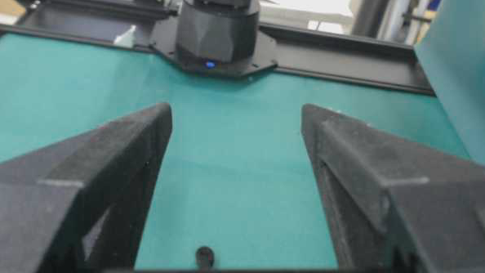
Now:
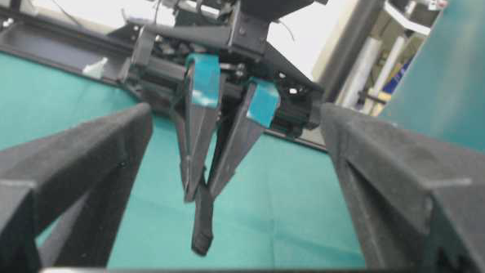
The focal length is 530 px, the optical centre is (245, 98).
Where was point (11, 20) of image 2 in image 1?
[37, 1]
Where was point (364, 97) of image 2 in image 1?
[409, 19]
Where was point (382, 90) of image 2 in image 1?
[427, 8]
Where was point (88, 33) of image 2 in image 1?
[114, 2]
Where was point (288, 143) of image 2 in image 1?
[330, 83]
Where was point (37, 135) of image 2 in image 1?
[78, 114]
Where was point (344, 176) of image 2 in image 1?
on the gripper
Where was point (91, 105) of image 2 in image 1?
[127, 75]
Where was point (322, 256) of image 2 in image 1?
hidden
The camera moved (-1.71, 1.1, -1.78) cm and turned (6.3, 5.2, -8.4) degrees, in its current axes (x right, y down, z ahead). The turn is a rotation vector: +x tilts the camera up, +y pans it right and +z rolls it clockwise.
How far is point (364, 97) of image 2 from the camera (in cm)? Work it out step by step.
In image 1: (409, 19)
Lens distortion: small
Corrected for the turn = (409, 19) rotated by (-6.3, -5.2, 8.4) degrees = (362, 99)
Parallax in x = 362 − 364 = -2 px, too small to triangulate
Depth by eye ≈ 293.0 cm
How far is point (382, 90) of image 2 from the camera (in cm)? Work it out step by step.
In image 1: (427, 8)
Lens distortion: small
Corrected for the turn = (427, 8) rotated by (-6.3, -5.2, 8.4) degrees = (380, 92)
Parallax in x = 380 − 382 = -2 px, too small to triangulate
Depth by eye ≈ 280.8 cm
